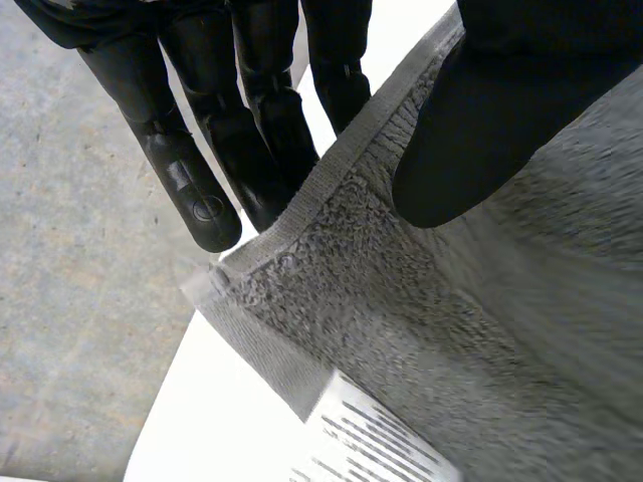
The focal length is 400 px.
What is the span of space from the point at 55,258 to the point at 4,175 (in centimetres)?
11.1

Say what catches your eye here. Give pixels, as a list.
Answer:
- white care label (372,438)

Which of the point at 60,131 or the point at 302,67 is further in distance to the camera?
the point at 302,67

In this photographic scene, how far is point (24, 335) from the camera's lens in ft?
1.579

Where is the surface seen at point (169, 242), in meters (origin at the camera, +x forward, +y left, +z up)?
(0.546, 0.213, 0.003)

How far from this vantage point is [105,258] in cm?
51.4

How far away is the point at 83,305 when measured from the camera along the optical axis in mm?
507

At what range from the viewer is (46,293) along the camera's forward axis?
488 millimetres

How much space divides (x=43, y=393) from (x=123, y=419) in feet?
0.341

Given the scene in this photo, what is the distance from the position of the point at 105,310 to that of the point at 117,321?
21mm

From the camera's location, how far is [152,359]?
1.801ft

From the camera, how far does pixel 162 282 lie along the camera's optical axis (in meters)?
0.547

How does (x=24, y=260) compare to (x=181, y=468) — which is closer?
(x=181, y=468)

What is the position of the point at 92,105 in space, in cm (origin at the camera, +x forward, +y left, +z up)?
(49.3, 28.9, 17.5)

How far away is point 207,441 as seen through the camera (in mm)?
331

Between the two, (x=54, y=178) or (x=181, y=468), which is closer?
(x=181, y=468)

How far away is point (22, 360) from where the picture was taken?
483 mm

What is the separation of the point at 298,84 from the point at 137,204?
29.7 cm
